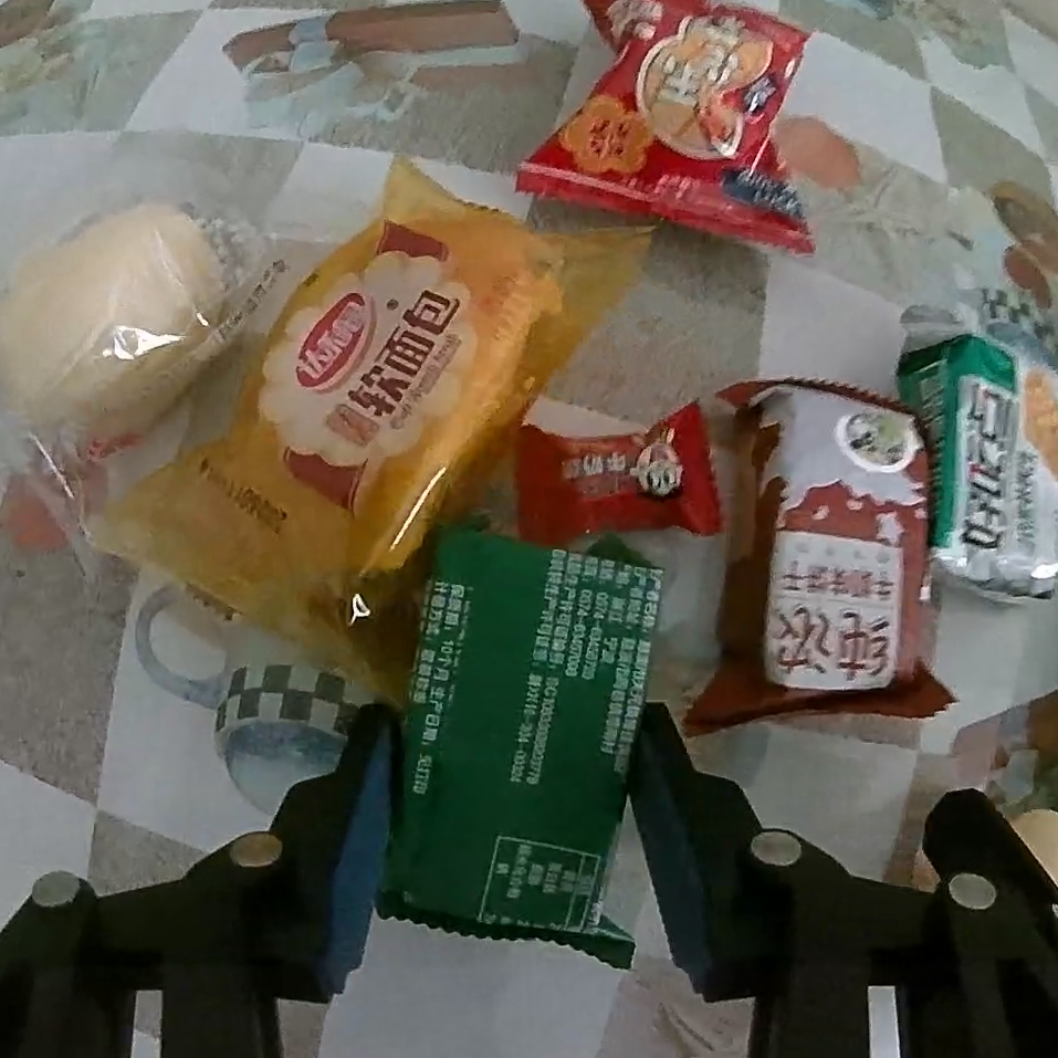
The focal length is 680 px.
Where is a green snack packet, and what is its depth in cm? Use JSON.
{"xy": [537, 639], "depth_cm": 10.8}
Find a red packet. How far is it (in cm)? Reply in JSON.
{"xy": [672, 135], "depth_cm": 14.0}
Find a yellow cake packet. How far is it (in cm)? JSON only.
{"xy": [401, 365], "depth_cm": 11.7}
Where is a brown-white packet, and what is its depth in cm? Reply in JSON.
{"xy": [826, 574], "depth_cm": 12.7}
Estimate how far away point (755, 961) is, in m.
0.062
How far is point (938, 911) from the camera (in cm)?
6.0
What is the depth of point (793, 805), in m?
0.142
